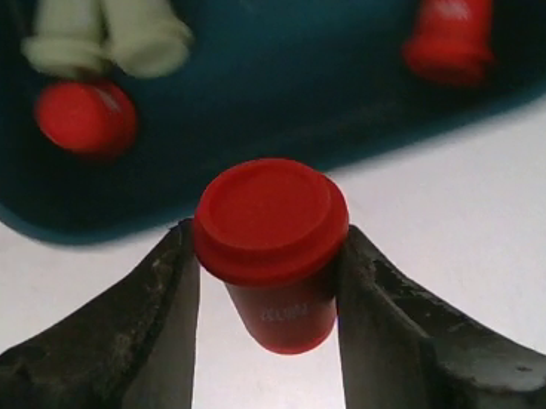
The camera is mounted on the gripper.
Identify whichever of the surface at [288, 375] and the surface at [261, 282] lies farther from the camera.
Answer:
The surface at [288, 375]
What's the depth of the surface at [442, 316] in this frame, in meters? Roughly is fine.
Answer:
0.09 m
How far from the camera would you say the surface at [390, 310] is, in meters? Roughly is fine.
Answer:
0.09 m
the camera and the surface at [158, 120] more than 0.4 m apart? Return a boolean.
Answer:
False
More than 0.64 m between the camera and the surface at [451, 264]? Return a boolean.
Answer:
False
